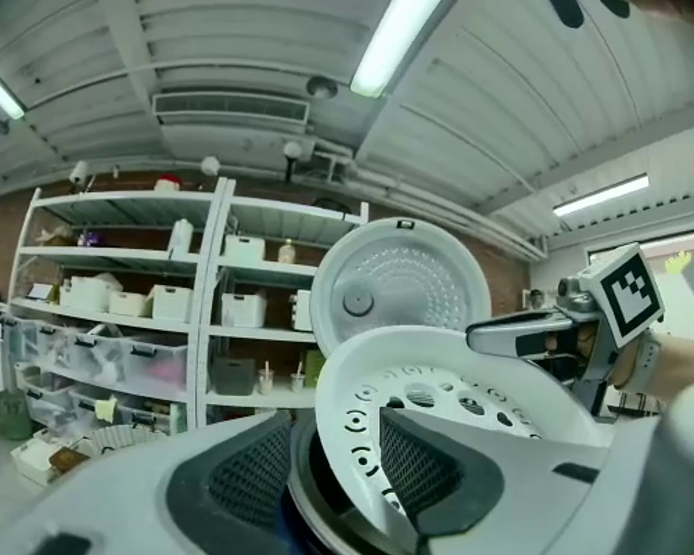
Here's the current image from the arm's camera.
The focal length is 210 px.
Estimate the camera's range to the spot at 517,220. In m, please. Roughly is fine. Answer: 2.9
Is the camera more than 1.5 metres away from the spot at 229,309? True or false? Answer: False.
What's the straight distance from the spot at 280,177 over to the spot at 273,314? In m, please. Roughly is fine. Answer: 1.3
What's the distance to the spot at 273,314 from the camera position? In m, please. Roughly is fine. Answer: 1.7
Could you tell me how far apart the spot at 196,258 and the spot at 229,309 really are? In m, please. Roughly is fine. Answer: 0.4
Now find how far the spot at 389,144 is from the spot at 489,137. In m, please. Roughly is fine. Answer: 1.0
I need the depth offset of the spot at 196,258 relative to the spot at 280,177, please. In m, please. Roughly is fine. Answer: -0.8
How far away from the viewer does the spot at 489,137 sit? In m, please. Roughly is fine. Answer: 1.6
